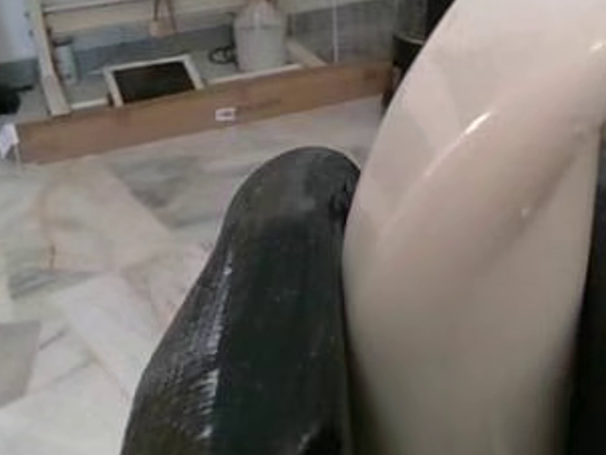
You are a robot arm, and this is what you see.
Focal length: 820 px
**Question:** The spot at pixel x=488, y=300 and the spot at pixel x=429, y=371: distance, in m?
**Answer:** 0.008 m

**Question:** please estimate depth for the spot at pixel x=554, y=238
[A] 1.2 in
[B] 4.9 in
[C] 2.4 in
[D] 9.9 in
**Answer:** [C] 2.4 in

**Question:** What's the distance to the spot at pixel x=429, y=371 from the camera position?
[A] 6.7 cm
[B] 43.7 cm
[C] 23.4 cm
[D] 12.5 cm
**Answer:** [A] 6.7 cm

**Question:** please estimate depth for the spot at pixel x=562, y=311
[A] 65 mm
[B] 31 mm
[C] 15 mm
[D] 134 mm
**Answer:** [A] 65 mm

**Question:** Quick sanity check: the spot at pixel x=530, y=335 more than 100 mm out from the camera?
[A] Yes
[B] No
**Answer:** [B] No

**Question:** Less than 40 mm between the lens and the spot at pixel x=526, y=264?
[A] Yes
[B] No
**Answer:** [B] No

